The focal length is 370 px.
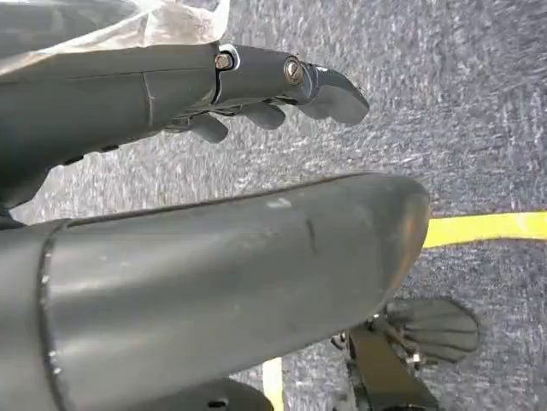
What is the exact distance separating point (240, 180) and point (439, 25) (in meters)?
0.44

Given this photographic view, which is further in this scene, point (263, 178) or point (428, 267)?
point (263, 178)

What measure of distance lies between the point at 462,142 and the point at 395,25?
22.3 centimetres

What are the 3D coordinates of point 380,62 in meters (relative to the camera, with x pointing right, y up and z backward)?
(0.178, 0.237, -0.614)

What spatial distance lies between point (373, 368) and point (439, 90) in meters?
0.43

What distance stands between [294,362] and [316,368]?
0.05m

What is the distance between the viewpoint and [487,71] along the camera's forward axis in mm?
537

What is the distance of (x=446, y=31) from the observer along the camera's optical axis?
56.5 cm

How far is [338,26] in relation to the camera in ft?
2.14

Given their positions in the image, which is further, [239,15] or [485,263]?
[239,15]

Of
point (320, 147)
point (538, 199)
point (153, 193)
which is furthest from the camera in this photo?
point (153, 193)

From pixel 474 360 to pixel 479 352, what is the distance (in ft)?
0.05

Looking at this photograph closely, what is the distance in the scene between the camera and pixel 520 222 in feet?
1.68

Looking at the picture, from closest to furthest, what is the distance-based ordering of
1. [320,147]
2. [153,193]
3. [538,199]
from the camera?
1. [538,199]
2. [320,147]
3. [153,193]

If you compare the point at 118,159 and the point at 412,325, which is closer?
the point at 412,325

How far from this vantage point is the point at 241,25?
754mm

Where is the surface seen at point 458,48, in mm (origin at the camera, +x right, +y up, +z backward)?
(278, 236, -556)

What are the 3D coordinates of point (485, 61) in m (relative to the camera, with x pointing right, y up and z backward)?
(0.309, 0.210, -0.538)

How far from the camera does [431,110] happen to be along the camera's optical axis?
57.3 centimetres

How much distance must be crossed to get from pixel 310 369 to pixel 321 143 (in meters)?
0.42

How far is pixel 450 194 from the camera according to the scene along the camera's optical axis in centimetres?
55.8

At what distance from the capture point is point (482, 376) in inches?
20.87

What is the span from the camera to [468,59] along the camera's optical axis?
54.9 cm
